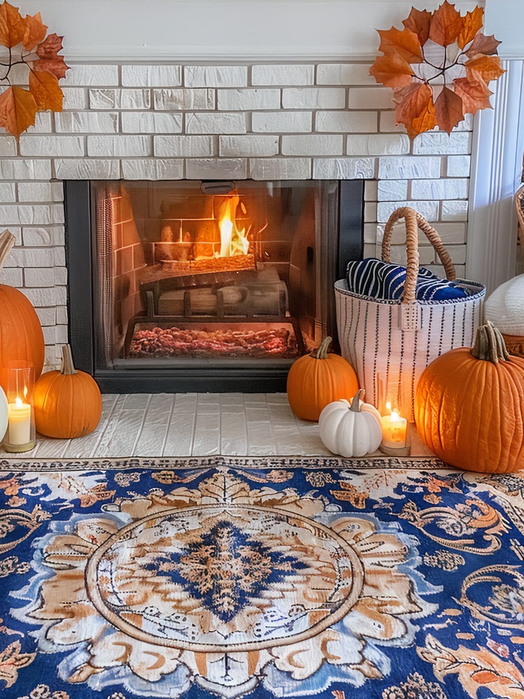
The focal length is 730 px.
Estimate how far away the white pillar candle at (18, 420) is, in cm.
207.0
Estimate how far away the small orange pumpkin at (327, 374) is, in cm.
223.8
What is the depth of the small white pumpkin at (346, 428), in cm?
199.6
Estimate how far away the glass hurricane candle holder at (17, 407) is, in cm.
209.2
